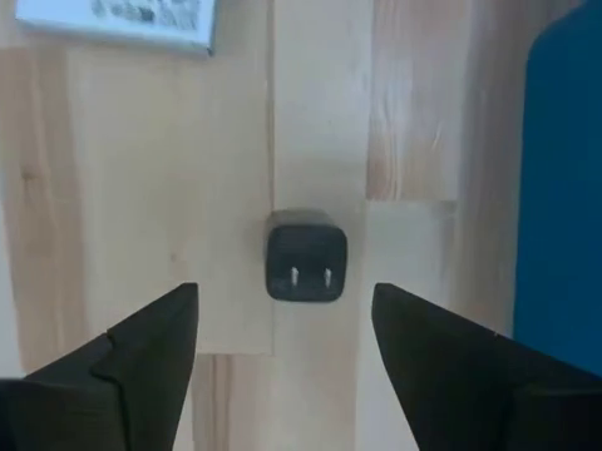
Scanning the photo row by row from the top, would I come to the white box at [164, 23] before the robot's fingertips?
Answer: yes
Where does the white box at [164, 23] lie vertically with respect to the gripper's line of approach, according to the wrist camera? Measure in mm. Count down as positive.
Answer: -76
